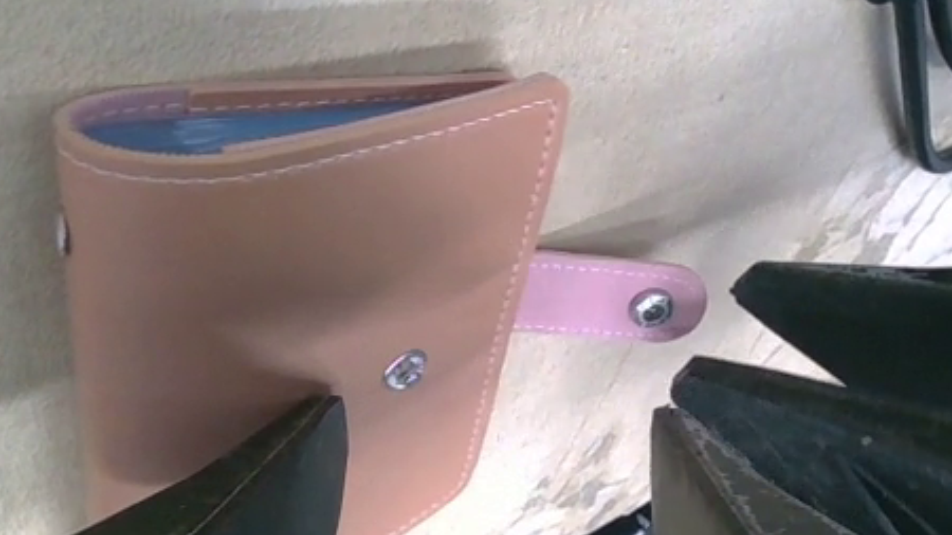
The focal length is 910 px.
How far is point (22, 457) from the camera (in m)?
0.144
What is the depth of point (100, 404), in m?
0.129
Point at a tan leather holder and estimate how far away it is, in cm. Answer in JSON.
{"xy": [307, 254], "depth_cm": 12.6}
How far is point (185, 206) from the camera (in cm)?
11.1
